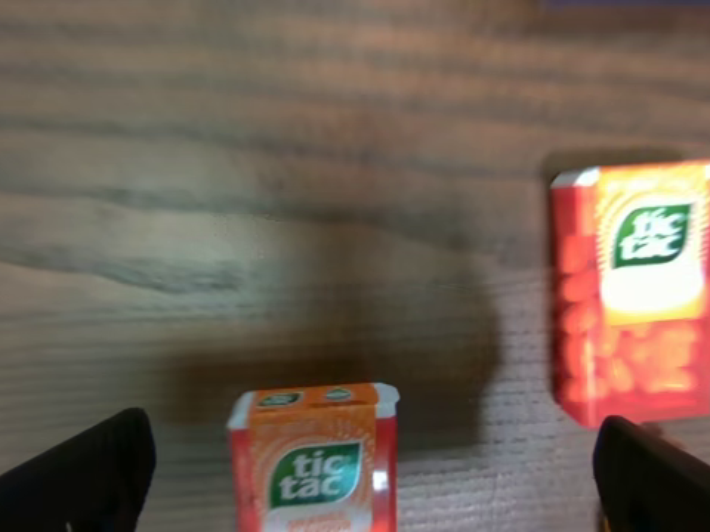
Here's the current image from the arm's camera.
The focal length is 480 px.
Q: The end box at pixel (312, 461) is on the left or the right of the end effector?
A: Left.
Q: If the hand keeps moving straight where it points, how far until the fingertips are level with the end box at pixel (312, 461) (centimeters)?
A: Something like 0.5 centimeters.
